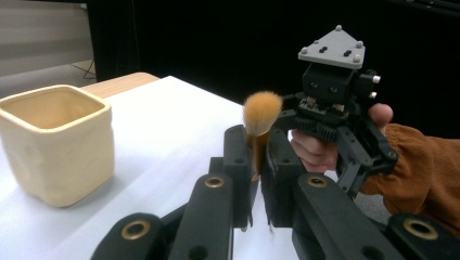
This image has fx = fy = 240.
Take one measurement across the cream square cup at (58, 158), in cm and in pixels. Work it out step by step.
Physical span ~ 13.7 cm
Endpoints: (52, 85), (62, 206)
Span in pixels = sqrt((62 - 52)**2 + (206 - 85)**2) = 121 px
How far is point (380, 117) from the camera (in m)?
0.21
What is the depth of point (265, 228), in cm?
30.7
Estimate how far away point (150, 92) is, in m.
0.55
